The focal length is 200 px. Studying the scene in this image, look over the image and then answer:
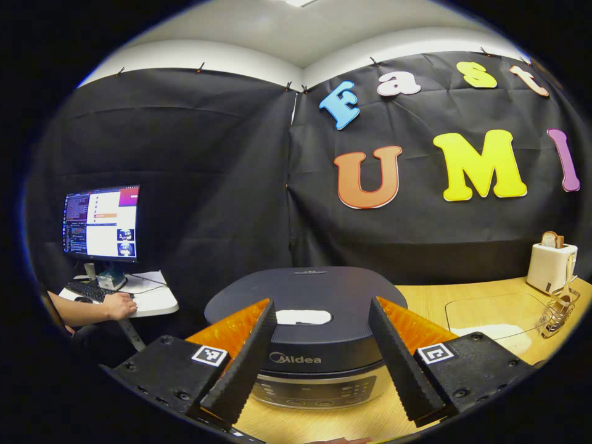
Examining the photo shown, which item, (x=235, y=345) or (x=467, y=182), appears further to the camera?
(x=467, y=182)

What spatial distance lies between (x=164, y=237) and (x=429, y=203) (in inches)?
41.77

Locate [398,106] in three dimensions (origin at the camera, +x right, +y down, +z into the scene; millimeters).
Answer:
(418, -574, 632)

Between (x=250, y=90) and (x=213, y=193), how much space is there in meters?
0.729

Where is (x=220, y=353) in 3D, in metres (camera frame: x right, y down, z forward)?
(-0.038, 0.068, 0.068)

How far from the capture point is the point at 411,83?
56.4 cm

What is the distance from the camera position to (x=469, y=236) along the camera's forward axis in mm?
455

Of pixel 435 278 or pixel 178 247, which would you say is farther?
pixel 178 247

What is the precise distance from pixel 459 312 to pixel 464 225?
1.092 ft

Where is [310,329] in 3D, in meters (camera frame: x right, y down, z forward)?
(0.008, 0.093, 0.130)

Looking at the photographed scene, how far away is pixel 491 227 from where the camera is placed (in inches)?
15.71

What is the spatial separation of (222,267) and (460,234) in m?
0.953

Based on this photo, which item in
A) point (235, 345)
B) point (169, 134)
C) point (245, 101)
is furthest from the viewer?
point (245, 101)

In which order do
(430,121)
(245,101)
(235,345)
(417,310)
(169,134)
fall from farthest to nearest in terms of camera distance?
(245,101), (169,134), (430,121), (417,310), (235,345)

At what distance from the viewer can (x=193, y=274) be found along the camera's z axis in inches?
30.29

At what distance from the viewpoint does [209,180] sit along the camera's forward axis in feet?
2.725

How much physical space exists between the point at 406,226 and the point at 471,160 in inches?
14.44

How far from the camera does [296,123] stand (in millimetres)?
1013

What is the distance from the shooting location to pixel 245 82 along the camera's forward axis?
2.840 ft

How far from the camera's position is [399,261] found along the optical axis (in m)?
0.627

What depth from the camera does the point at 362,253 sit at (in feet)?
2.365

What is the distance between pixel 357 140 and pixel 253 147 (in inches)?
20.10
